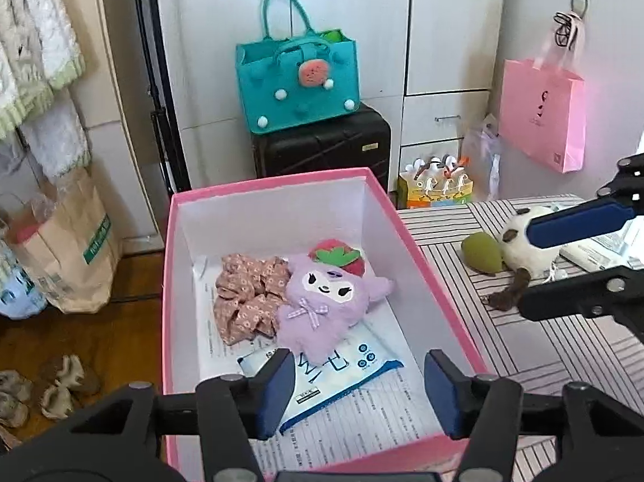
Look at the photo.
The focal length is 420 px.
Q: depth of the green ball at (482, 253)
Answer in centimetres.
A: 46.5
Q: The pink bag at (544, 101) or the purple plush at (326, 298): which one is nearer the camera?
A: purple plush
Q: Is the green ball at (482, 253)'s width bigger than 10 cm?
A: Nope
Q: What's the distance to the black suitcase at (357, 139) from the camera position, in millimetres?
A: 1050
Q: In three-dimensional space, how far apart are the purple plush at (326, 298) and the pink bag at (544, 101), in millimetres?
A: 968
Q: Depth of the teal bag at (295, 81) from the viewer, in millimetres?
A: 926
